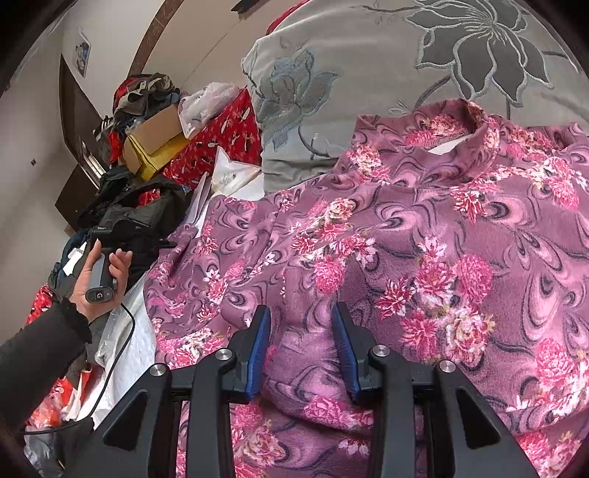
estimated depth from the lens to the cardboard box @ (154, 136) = 65.5 cm
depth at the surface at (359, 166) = 18.2 cm
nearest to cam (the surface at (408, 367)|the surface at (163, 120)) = The surface at (408, 367)
